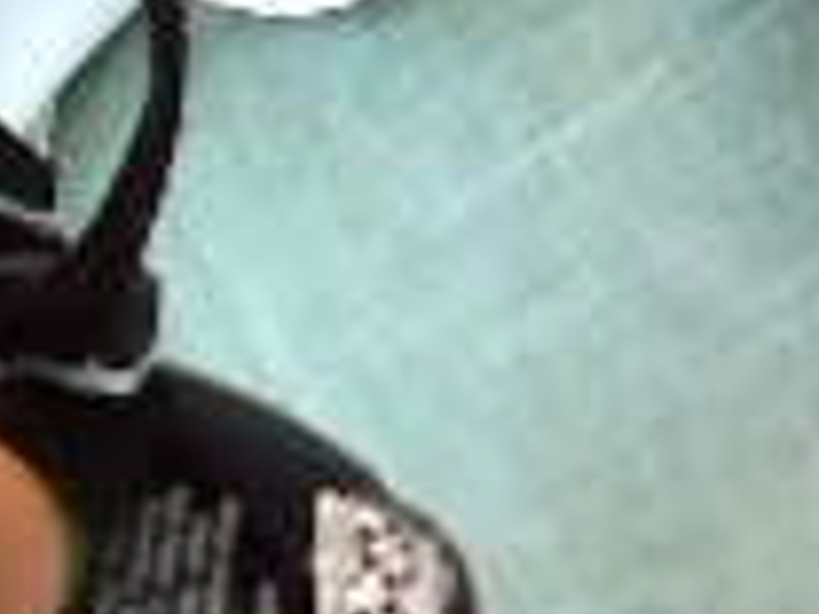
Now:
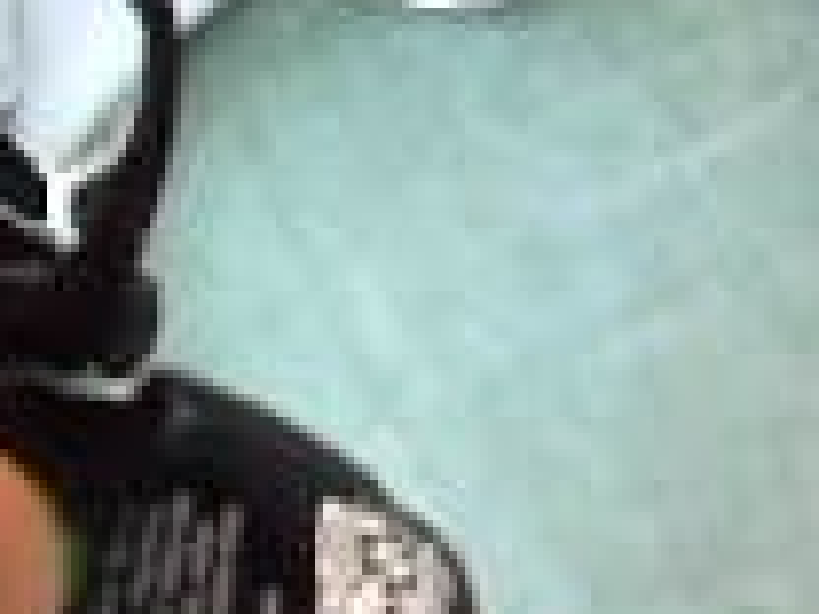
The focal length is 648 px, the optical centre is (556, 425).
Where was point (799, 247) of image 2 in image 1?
[673, 227]
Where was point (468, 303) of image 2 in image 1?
[352, 309]
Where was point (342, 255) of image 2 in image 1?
[235, 270]
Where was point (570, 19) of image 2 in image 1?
[432, 12]
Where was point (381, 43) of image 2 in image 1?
[254, 55]
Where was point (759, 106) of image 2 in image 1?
[626, 83]
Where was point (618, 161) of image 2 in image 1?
[484, 153]
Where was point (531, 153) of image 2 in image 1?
[401, 153]
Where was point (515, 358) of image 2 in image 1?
[400, 362]
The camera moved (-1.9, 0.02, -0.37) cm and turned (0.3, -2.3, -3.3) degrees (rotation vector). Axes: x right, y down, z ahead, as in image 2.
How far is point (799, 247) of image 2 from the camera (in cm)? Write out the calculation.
Match in image 1: (673, 227)
Lens distortion: too large to triangulate
Depth ≈ 11.7 cm
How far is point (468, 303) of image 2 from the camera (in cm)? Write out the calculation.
Match in image 1: (352, 309)
Lens distortion: too large to triangulate
Depth ≈ 14.8 cm
